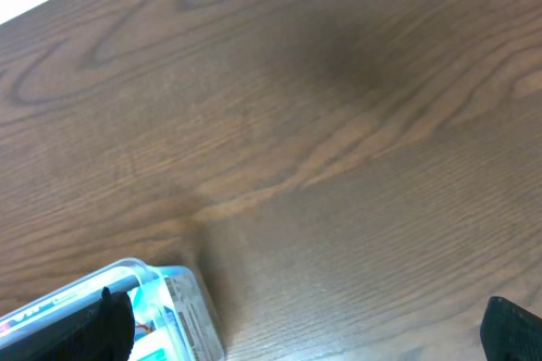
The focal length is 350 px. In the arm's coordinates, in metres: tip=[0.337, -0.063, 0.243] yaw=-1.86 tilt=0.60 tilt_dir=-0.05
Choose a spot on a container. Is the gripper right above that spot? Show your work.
Container: pixel (175, 358)
Where the gripper would land: (349, 271)
Gap right in the picture ≈ -0.141 m
Gap up in the picture ≈ -0.070 m
Picture right, in the arm's axes = (cos(yaw), sin(yaw)) = (cos(-1.86), sin(-1.86)) = (-0.285, -0.958)
Picture up, in the arm's axes = (-sin(yaw), cos(yaw)) = (0.958, -0.285)
Move = gap right × picture right + gap up × picture up = -0.141 × (-0.285, -0.958) + (-0.070) × (0.958, -0.285) = (-0.027, 0.155) m
Goal = tip + move = (0.337, -0.063) + (-0.027, 0.155) = (0.310, 0.092) m
Length of the move = √((-0.027)² + 0.155²) = 0.157 m
Lined up (within 0.02 m)? 0.157 ≥ 0.02, so no
